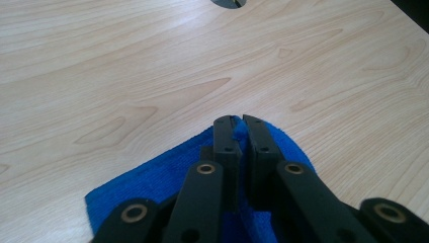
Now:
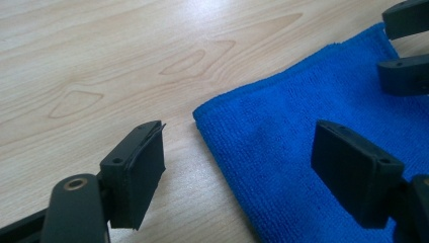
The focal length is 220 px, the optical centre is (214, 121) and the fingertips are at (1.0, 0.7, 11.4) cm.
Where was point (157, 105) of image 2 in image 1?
[65, 178]
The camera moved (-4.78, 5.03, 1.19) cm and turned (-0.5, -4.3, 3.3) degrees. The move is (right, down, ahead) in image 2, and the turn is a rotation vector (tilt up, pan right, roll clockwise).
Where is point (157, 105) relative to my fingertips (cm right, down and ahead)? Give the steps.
Match in image 1: (65, 178)
Lens distortion: small
Without the rotation = (65, 178) rotated by (0.5, 4.3, -3.3) degrees = (91, 181)
Shift in y = 181 - 105 = 76 px
Pixels from centre = 181 - 121 = 60 px
Depth = (focal length * move down - pixels from centre * move ahead) / shift = (220 * 5.03 - 60 * 1.19) / 76 = (1106.6 - 71.4) / 76 = 1035.2 / 76 = 13.6 cm
Right of the camera = (x - centre x) * depth / focal length = (157 - 214) * 13.6 / 220 = -3.5 cm
Down from the camera = (y - centre y) * depth / focal length = (105 - 121) * 13.6 / 220 = -1.0 cm
Offset = (right, down, depth) - fingertips = (-3.5, -1.0, 13.6) - (1.0, 0.7, 11.4) = (-4.5, -1.7, 2.2) cm
Between the fingers? no
